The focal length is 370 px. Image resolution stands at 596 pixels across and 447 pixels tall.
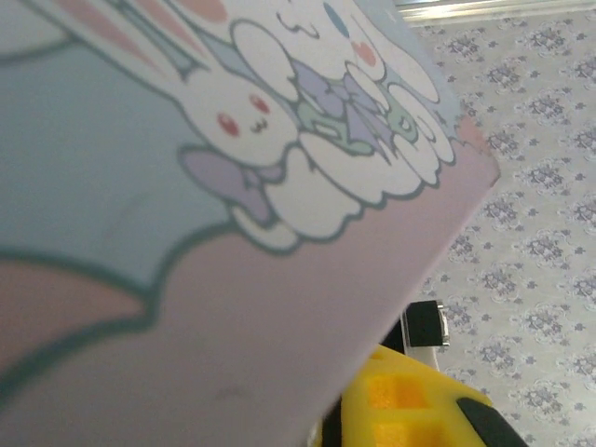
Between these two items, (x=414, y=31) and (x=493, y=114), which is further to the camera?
(x=414, y=31)

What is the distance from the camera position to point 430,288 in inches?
24.00

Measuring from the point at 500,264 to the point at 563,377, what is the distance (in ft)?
0.618

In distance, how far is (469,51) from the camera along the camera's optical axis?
634mm

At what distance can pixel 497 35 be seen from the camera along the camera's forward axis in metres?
0.624

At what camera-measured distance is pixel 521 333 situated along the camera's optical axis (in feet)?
1.860

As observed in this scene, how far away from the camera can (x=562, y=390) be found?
54.5 centimetres

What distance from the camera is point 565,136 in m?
0.581

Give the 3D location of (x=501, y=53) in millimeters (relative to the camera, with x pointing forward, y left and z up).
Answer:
(620, -341, 292)

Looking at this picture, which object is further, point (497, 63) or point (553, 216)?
point (497, 63)

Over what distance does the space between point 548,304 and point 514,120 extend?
303 mm

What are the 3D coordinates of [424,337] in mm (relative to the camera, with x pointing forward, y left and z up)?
(201, -67, -63)

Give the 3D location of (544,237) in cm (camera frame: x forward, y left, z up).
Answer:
(57.4, -38.3, -2.0)

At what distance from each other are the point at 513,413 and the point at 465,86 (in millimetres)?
539

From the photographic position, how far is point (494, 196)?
1.966 feet

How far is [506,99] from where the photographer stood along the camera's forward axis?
0.610 meters

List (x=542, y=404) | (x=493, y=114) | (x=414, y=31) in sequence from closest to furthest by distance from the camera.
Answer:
1. (x=542, y=404)
2. (x=493, y=114)
3. (x=414, y=31)

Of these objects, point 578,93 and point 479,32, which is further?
point 479,32

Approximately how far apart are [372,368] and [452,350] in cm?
59.4

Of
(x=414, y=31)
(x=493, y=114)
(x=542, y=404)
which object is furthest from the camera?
(x=414, y=31)

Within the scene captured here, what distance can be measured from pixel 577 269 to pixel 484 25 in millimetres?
437

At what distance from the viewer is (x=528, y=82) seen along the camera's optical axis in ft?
1.980

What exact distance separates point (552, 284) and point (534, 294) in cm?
3.2
